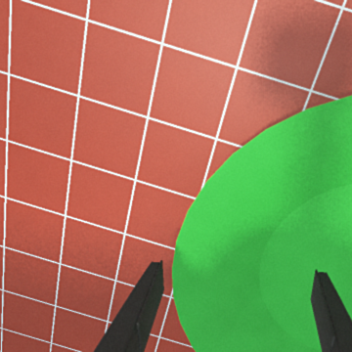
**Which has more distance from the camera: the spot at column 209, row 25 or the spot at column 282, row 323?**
The spot at column 282, row 323

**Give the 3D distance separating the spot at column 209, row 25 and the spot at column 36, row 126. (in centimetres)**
8.0 centimeters

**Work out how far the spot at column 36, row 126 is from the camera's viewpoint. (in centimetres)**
14.9 centimeters

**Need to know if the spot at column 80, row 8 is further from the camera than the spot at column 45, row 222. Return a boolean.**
False

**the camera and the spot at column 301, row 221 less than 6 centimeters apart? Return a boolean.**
False

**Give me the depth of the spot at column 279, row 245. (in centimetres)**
13.8 centimeters

